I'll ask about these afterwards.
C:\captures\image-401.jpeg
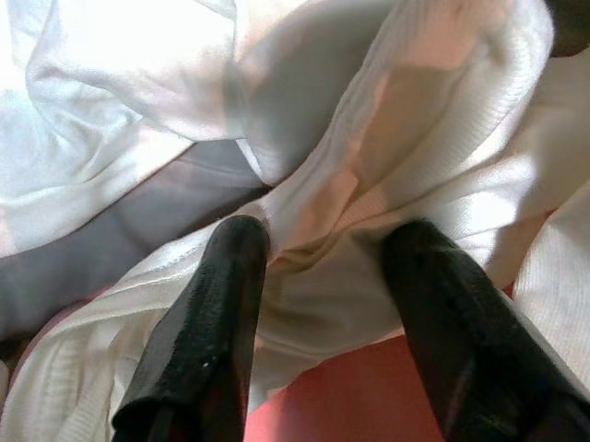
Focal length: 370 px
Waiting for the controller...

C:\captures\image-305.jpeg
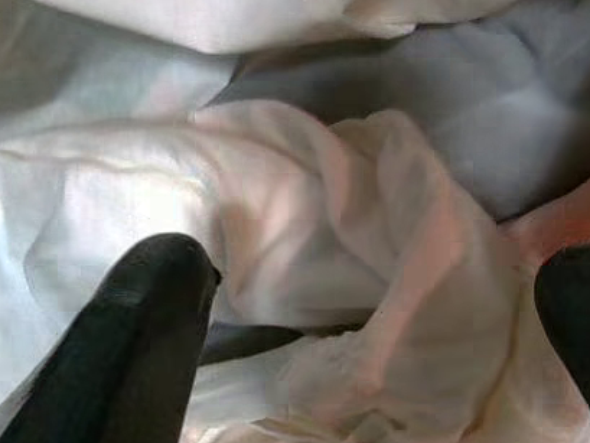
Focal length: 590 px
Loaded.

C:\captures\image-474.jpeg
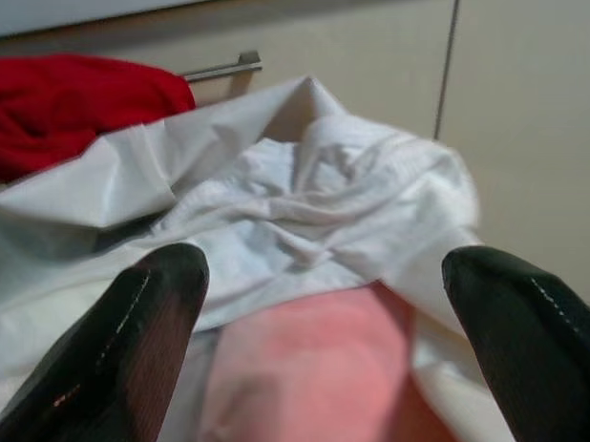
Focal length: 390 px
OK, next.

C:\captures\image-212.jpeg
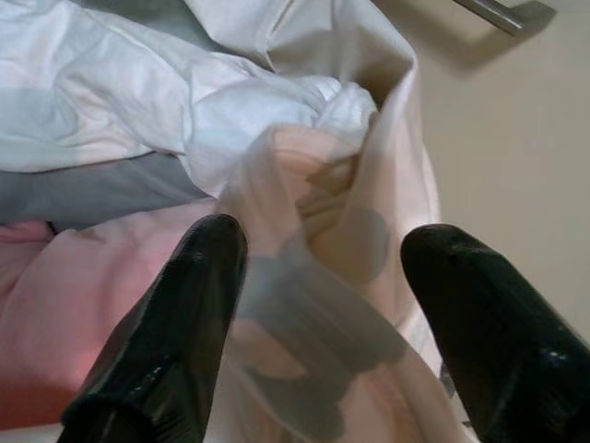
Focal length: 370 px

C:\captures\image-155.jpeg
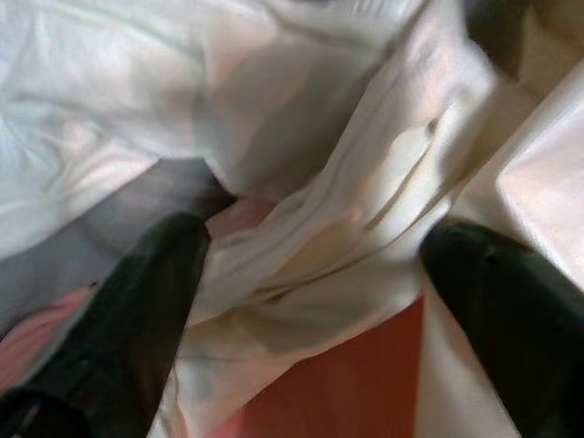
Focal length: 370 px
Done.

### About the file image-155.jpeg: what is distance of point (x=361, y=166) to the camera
4 inches.

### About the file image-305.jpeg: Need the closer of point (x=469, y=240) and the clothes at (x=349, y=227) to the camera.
Point (x=469, y=240).

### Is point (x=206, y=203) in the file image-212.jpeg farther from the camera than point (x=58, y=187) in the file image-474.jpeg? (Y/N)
Y.

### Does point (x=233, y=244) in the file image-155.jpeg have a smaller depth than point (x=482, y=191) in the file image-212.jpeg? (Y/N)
Y.

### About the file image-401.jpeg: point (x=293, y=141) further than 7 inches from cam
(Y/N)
N.

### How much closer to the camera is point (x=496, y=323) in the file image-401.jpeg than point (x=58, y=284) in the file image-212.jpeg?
5 inches.

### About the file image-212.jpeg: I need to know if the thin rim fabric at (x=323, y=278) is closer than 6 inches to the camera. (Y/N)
Y.

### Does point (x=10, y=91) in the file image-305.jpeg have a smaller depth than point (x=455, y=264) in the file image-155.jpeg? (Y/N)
N.

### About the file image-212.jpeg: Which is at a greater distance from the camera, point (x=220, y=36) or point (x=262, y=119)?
Point (x=220, y=36).

